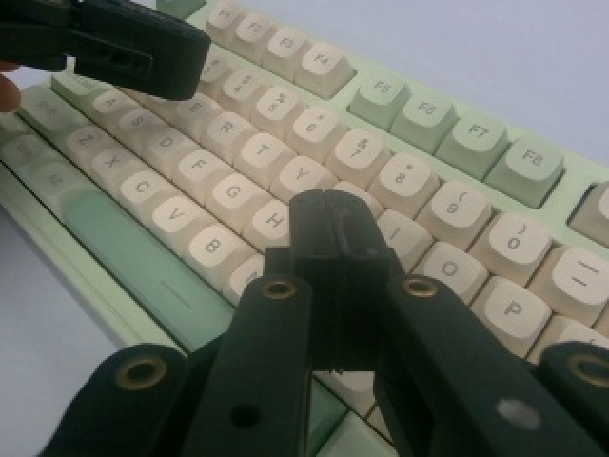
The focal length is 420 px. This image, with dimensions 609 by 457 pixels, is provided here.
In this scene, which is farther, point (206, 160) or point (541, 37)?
point (541, 37)

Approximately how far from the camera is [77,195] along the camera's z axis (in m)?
0.148

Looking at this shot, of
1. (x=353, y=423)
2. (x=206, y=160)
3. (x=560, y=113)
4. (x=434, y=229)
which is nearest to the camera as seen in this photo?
(x=353, y=423)

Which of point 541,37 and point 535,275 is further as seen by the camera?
point 541,37

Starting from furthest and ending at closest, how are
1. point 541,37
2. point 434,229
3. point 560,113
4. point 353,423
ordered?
1. point 541,37
2. point 560,113
3. point 434,229
4. point 353,423

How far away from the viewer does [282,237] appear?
130 millimetres

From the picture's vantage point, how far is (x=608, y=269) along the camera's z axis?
11.2cm

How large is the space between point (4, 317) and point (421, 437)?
0.523 feet

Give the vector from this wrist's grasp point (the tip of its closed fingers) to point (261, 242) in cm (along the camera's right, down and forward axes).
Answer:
(-2.0, -0.2, 1.9)

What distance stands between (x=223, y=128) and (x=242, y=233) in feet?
0.147

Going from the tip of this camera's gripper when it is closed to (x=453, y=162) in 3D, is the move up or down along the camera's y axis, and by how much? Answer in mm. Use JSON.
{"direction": "up", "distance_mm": 29}

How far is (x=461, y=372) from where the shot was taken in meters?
0.053

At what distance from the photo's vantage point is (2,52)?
0.362 ft

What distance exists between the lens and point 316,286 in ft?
0.254

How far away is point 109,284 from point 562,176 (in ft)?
0.500

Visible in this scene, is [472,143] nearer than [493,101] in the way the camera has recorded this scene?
Yes

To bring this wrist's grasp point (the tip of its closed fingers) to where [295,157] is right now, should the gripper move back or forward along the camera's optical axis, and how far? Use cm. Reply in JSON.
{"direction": "forward", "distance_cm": 3.2}

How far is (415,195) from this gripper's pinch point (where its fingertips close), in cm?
3.8

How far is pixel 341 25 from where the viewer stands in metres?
0.240

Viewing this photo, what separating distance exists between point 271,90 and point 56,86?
0.331ft

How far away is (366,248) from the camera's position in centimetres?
7.7

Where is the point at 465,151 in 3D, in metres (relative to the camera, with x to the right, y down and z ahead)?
(0.053, -0.025, 0.137)

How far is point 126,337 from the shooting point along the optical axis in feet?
0.415

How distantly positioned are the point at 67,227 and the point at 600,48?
0.863 ft

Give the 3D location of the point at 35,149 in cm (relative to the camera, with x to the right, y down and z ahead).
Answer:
(-10.7, -3.1, 16.1)

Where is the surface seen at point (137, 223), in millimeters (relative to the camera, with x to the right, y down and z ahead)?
(-58, -2, 143)
